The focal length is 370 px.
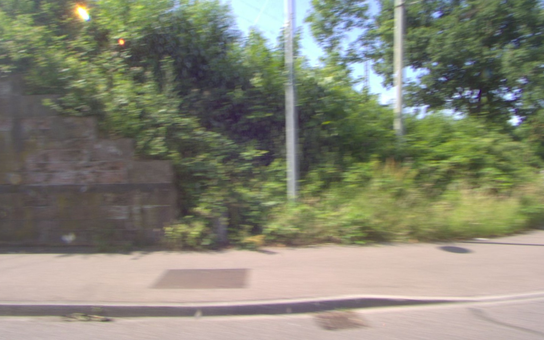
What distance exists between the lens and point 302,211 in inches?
298

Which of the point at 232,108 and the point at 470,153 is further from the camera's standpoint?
the point at 470,153

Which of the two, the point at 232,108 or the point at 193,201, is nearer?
the point at 193,201

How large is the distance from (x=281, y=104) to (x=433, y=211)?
4710mm

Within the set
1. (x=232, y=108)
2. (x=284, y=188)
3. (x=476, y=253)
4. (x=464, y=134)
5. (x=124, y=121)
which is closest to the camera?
(x=476, y=253)

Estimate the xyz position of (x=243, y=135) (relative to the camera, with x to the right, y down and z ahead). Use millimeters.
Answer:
(-810, -941, 10266)

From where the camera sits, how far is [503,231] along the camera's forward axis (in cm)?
866

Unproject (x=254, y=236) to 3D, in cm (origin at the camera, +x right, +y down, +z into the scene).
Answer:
(-36, 126, 723)

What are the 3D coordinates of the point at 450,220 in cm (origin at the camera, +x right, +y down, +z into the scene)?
(399, 109, 842)

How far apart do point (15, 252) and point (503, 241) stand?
32.4 ft

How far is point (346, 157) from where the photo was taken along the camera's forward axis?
394 inches

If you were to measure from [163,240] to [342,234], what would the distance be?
3.55 m

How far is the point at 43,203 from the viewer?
7069 mm

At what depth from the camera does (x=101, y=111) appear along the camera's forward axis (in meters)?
7.31

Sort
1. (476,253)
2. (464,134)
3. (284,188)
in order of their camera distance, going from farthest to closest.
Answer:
1. (464,134)
2. (284,188)
3. (476,253)

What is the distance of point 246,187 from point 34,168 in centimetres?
442

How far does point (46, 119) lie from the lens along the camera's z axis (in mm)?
7163

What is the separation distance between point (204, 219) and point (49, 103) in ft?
12.1

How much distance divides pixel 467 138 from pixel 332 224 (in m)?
7.19

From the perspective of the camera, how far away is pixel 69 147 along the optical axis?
715 centimetres

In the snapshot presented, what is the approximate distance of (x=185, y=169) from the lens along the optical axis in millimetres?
7845

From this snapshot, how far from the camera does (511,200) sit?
1028 cm

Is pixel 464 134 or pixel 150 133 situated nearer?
pixel 150 133
